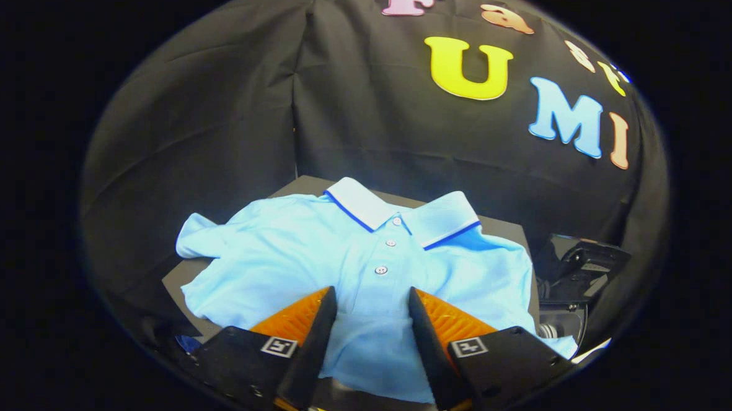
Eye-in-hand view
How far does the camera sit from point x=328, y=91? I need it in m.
That's 0.599 m.
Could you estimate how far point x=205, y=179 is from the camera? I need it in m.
0.497 m, roughly.
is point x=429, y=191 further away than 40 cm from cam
yes
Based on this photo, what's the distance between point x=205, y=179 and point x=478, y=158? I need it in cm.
Somewhere around 94.4 cm.
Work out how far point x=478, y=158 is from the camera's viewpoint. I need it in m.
About 0.647 m from the camera.
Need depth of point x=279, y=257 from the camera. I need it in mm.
I'd say 155 mm.
